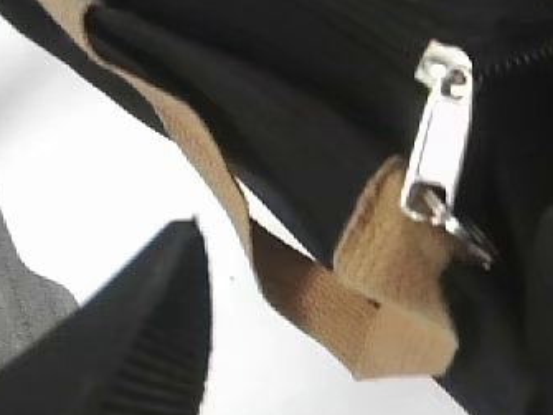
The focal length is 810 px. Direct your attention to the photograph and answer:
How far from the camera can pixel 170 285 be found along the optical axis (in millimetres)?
101

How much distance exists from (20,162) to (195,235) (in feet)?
1.566

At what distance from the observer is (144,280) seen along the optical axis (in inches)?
3.97

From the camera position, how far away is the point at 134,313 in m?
0.094

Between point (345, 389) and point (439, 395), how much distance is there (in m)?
0.047

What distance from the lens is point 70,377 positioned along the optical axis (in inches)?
3.27

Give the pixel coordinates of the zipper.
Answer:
[443, 144]

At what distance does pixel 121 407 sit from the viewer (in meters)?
0.087

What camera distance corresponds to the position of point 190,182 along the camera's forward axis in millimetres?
453

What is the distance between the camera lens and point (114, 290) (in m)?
0.099

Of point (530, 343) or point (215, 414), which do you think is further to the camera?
point (215, 414)

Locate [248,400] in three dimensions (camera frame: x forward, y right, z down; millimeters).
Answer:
(397, -12, 89)

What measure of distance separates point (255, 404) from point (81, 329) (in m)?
0.313

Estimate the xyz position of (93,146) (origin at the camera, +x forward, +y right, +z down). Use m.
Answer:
(0.517, -0.112, -0.038)

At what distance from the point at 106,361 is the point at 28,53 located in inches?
21.29

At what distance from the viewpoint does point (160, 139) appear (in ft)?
1.564
